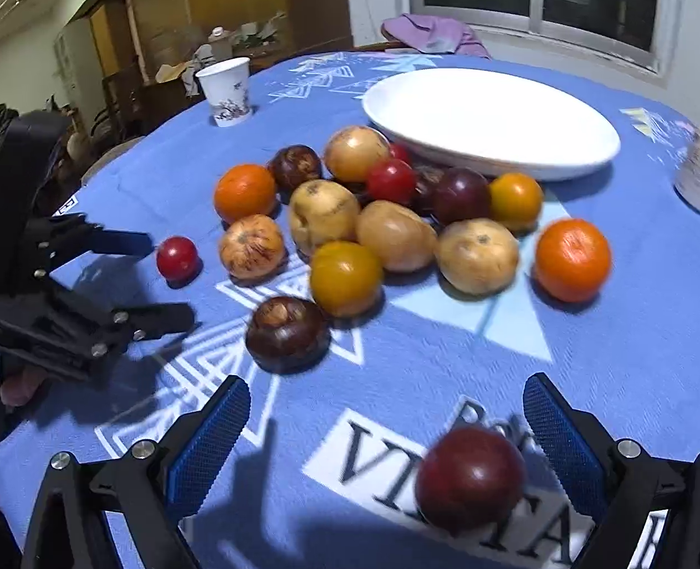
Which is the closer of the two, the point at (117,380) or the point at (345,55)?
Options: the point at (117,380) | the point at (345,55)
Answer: the point at (117,380)
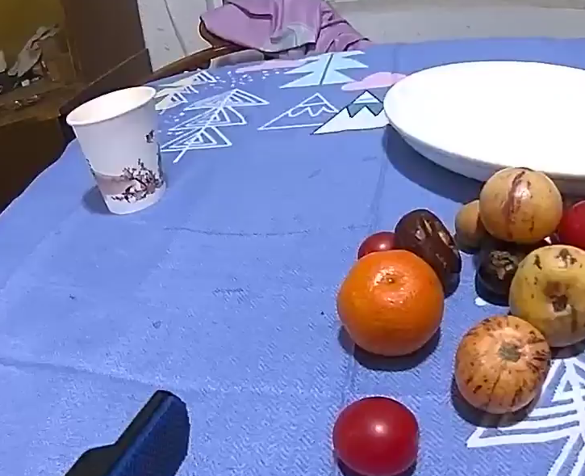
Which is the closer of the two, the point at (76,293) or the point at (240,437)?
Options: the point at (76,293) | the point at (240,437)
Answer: the point at (240,437)
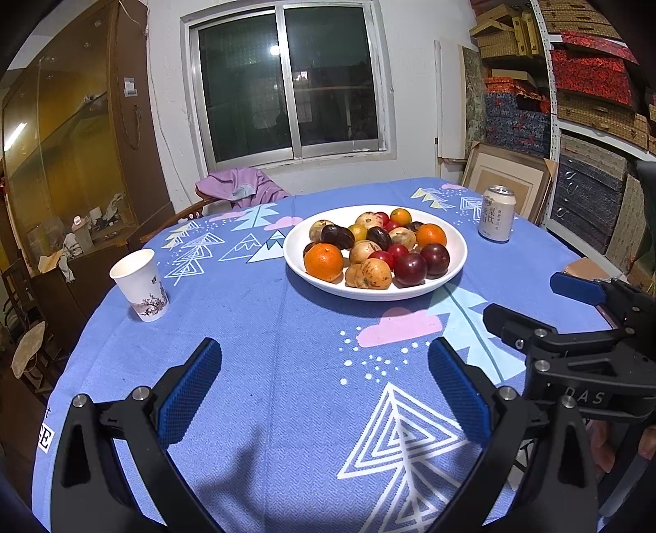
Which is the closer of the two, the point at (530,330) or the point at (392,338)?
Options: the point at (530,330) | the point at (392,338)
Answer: the point at (530,330)
